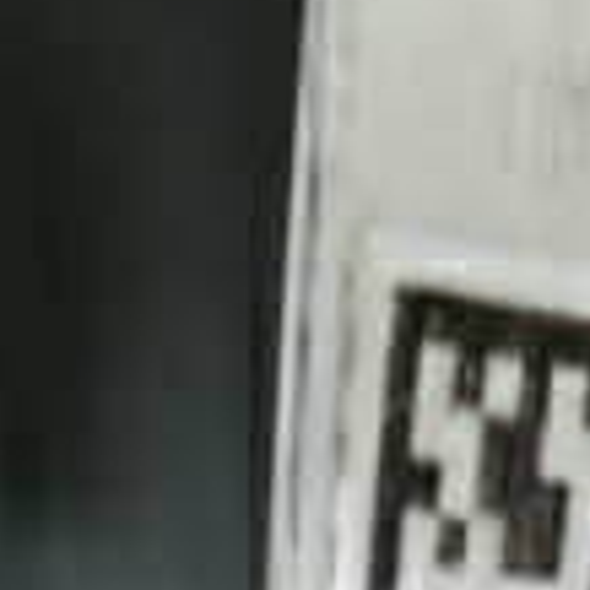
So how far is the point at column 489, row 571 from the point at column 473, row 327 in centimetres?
about 1.2 centimeters

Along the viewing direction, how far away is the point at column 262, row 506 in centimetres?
about 9.5 centimeters

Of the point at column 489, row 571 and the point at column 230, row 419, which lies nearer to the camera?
the point at column 489, row 571

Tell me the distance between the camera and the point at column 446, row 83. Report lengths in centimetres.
about 6.0 centimeters

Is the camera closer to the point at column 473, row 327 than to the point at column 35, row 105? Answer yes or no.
yes

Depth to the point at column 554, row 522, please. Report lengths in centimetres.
about 6.6 centimeters

